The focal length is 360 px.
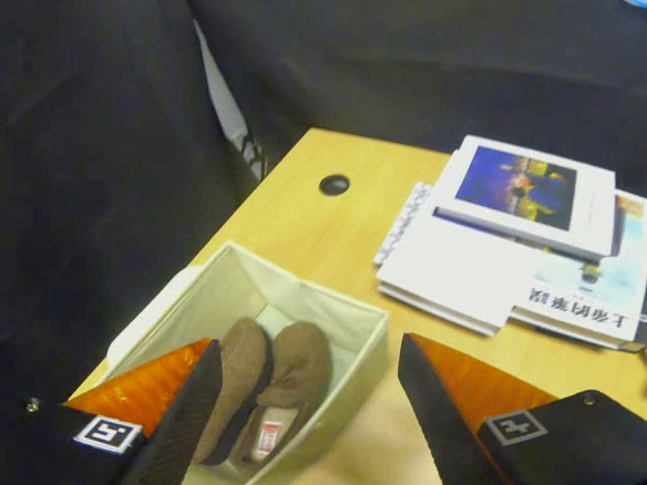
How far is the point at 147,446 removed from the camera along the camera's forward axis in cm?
7.2

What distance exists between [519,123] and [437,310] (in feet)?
1.361

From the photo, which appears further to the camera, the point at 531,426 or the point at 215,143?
the point at 215,143

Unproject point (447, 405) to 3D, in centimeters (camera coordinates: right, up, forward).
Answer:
(3.8, -5.9, 9.7)

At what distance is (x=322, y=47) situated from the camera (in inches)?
24.72

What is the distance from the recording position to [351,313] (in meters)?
0.325

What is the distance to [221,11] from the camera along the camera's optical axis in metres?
0.655

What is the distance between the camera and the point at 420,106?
63.3cm

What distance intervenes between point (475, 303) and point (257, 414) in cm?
28.1

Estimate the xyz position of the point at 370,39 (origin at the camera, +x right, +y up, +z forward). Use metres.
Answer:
(0.091, 0.421, 0.562)

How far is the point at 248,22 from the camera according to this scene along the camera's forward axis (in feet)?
2.146

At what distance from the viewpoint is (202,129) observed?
926mm

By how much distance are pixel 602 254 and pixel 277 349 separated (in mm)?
407

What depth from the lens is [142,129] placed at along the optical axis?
2.572 feet

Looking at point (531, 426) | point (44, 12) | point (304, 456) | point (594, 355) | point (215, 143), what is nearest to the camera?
point (531, 426)

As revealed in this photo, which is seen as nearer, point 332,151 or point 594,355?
point 594,355

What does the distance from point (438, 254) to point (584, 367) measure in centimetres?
26.9

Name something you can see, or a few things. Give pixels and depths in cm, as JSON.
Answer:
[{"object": "desk", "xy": [356, 222], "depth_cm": 58.9}, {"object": "magazine", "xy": [586, 302], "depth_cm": 33.1}]
